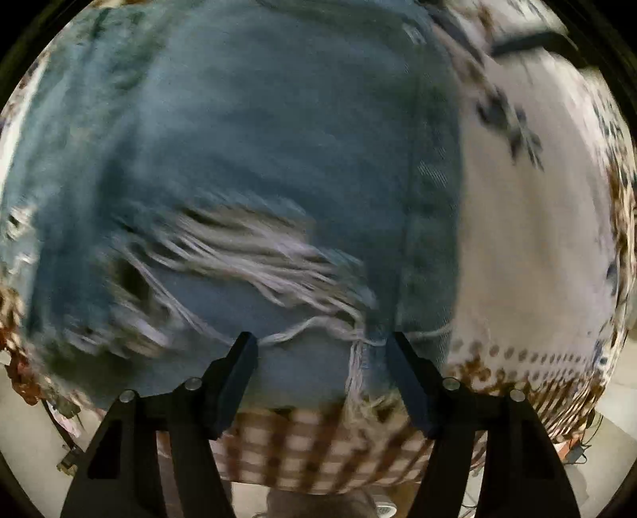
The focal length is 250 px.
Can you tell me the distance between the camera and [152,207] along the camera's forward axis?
0.529ft

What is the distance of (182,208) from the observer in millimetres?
164

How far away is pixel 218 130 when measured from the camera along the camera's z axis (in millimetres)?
157

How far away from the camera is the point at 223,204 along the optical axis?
16.7 centimetres

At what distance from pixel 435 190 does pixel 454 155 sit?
0.149ft

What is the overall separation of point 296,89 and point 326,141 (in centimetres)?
5.7

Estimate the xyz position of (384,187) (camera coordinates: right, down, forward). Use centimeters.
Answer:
(4.9, -6.4, 17.6)

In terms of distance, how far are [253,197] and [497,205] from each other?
8.87 inches

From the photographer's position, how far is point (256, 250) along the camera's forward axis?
16.9 centimetres

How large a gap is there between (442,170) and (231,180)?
176 millimetres

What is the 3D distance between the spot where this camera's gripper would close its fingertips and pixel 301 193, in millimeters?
100

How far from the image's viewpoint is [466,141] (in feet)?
0.593

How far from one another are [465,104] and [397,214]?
0.519ft

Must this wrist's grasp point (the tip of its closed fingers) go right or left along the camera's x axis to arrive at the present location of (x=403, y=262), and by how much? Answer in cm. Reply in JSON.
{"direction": "right", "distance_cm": 6.5}

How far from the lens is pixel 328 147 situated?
0.550 feet

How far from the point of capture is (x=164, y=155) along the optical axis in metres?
0.155

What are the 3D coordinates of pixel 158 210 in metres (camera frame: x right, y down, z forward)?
(-0.132, -0.049, 0.162)

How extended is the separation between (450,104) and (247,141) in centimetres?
19.9

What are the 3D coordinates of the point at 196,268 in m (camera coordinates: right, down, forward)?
(-0.093, -0.002, 0.167)

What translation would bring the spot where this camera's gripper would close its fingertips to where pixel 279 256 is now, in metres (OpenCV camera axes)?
(-0.029, -0.045, 0.040)

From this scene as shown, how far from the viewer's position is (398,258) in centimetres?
18.2
